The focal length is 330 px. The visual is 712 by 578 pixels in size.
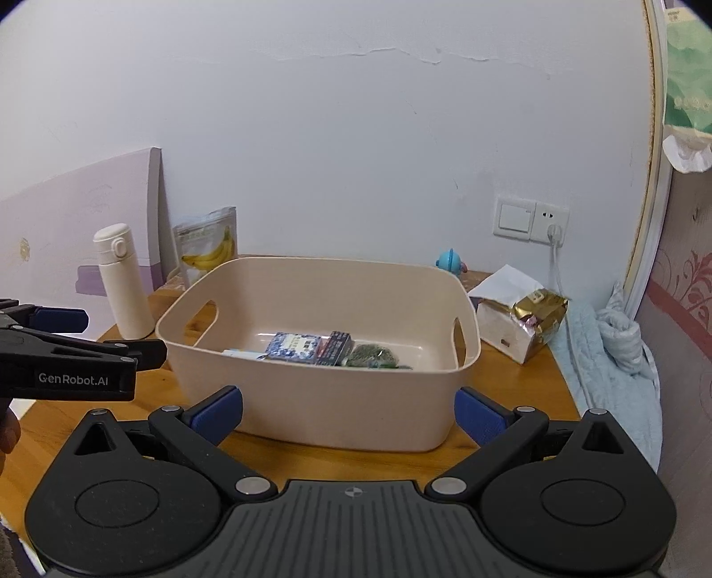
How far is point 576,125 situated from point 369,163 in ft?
1.534

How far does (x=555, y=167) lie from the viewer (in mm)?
559

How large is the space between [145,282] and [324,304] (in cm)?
57.6

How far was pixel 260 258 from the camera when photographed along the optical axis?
421 millimetres

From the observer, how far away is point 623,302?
0.623 meters

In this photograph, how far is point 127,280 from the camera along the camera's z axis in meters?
0.410

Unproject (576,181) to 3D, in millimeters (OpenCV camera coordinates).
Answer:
(485, -286, 561)

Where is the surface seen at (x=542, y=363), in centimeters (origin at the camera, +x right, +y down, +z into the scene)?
(27.3, 7.4, 42.1)

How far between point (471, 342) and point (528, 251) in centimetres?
50.0

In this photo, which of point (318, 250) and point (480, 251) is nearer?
point (480, 251)

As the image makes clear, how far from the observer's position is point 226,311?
1.374 ft

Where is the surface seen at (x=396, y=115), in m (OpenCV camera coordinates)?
(0.085, -0.391, 0.572)

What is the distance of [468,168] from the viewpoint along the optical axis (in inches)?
23.68

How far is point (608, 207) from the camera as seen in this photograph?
567 mm

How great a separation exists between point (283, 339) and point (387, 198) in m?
0.396

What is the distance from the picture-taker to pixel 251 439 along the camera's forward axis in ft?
1.026

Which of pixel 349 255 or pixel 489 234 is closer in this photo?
pixel 489 234

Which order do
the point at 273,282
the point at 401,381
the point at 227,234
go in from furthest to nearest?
1. the point at 227,234
2. the point at 273,282
3. the point at 401,381

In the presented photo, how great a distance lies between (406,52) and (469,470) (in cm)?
70.2

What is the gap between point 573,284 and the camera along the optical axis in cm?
67.6

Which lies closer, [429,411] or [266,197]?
[429,411]

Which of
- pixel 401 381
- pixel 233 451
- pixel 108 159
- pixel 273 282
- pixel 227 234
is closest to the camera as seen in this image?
pixel 401 381

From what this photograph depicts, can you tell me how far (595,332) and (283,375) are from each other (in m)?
0.551
